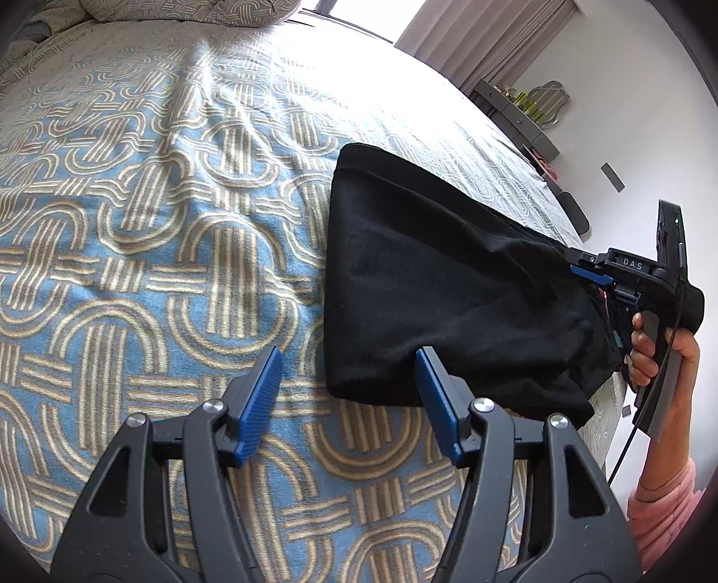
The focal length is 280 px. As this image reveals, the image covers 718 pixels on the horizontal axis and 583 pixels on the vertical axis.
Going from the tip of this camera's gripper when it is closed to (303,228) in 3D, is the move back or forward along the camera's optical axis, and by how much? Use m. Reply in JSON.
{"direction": "forward", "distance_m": 0.049}

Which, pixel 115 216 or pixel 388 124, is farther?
pixel 388 124

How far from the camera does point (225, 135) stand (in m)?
0.190

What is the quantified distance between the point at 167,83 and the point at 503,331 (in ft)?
1.269

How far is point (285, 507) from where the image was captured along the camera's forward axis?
3.58 inches

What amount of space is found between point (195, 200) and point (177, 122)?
0.320 ft

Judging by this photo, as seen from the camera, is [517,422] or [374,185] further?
[374,185]

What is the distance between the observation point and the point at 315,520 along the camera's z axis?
3.61 inches

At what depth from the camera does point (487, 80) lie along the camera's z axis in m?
1.891

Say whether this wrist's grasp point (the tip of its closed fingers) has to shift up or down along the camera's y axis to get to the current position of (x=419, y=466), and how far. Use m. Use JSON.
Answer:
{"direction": "down", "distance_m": 0.065}

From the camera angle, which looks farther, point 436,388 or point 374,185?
point 374,185

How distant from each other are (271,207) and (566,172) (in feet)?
8.311

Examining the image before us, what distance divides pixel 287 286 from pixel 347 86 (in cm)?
35.7

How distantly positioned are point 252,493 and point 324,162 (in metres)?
0.235

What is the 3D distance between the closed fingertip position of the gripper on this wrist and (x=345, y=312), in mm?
21

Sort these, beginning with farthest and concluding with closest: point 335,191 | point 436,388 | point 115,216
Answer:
point 335,191
point 115,216
point 436,388

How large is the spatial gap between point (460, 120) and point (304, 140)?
527 mm

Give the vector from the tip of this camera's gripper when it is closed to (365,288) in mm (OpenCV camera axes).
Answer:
(9, -32, 16)

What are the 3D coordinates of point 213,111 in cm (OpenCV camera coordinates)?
(-12.2, -15.7, 19.6)

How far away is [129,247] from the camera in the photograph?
118 millimetres

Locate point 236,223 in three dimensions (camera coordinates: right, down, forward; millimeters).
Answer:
(-66, -36, 153)

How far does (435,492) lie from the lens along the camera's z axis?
0.115 metres

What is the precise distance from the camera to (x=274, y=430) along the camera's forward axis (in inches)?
4.30

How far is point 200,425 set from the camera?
0.210ft

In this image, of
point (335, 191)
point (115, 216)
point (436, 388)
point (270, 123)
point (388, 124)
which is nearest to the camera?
point (436, 388)

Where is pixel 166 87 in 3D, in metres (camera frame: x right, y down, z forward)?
(-0.185, -0.201, 0.182)

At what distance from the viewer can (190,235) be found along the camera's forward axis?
139 millimetres
